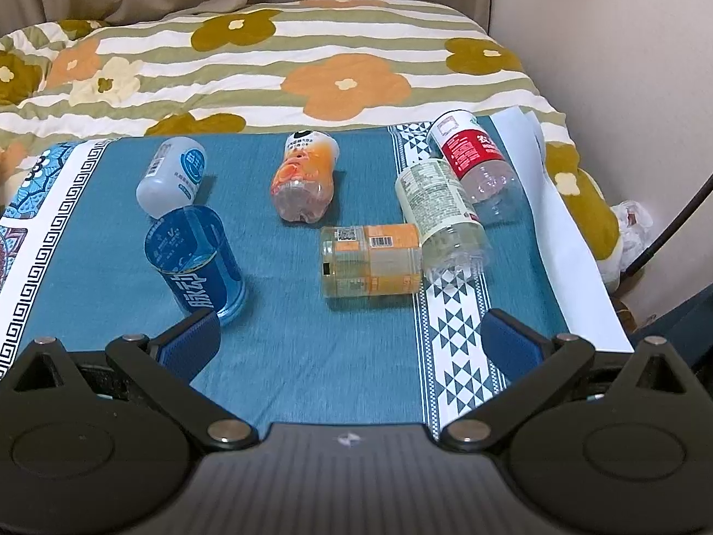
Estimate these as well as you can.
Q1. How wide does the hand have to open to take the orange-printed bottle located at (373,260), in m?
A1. 0.075

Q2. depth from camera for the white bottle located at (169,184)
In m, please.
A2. 0.361

